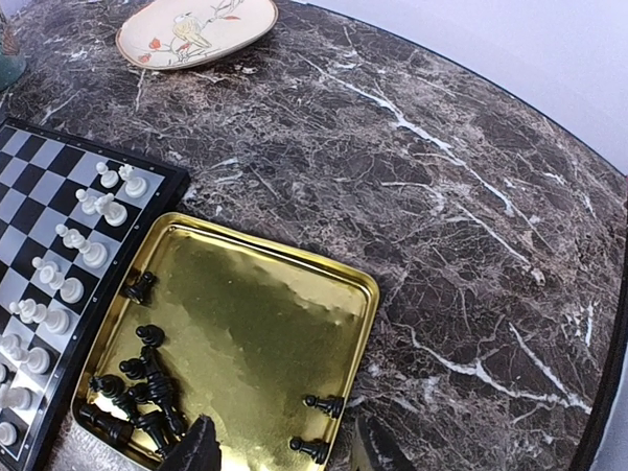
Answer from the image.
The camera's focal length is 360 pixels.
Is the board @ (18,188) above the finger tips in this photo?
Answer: Yes.
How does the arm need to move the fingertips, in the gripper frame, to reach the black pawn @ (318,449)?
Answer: To get to the black pawn @ (318,449): 2.0 centimeters right, 10.5 centimeters down and 6.2 centimeters forward.
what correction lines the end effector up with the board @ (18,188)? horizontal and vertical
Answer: You'd go 25.9 centimeters left and 2.3 centimeters up.
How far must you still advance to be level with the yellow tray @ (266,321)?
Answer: The yellow tray is 13.6 centimeters ahead.
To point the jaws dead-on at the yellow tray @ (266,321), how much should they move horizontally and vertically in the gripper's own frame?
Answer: To line the gripper up with the yellow tray @ (266,321) in its own frame, it should move 1.3 centimeters left and 6.0 centimeters down.
